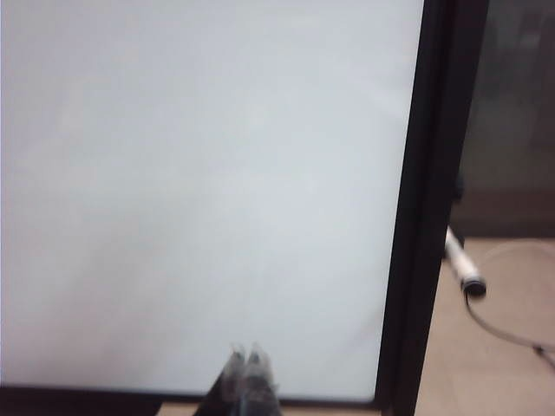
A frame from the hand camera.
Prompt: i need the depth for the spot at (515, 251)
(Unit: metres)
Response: 2.147 metres, roughly.

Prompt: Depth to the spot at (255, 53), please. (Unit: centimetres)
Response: Approximately 28.0 centimetres.

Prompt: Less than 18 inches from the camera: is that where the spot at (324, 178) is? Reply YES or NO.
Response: YES

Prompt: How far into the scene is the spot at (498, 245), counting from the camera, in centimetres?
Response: 220.6 centimetres.

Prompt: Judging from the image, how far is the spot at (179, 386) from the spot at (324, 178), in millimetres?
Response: Around 264 millimetres, point to point.

